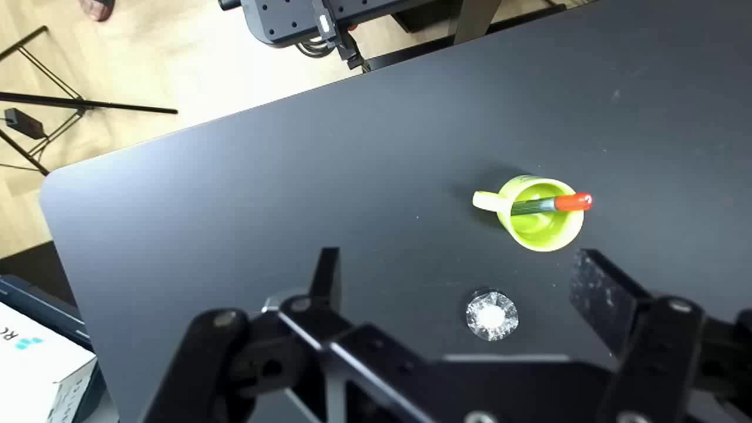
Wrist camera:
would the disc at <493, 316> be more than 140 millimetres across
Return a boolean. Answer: False
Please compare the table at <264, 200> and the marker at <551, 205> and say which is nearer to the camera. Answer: marker
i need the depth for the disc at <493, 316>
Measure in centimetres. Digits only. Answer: 61.2
